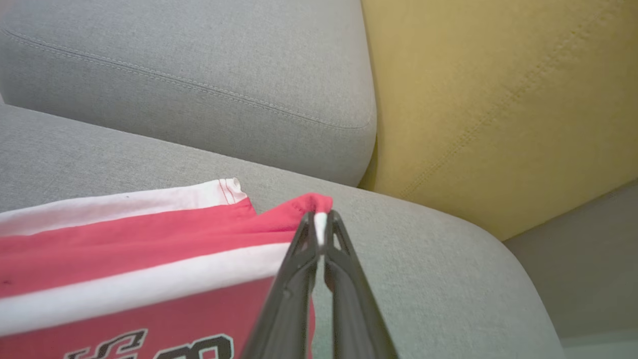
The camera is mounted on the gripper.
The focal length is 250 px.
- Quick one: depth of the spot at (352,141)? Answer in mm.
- 406 mm.
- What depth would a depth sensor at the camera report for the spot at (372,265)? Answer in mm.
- 211 mm.
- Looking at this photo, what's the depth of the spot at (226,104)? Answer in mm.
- 341 mm.
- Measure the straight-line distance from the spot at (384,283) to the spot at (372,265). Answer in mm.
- 17 mm.
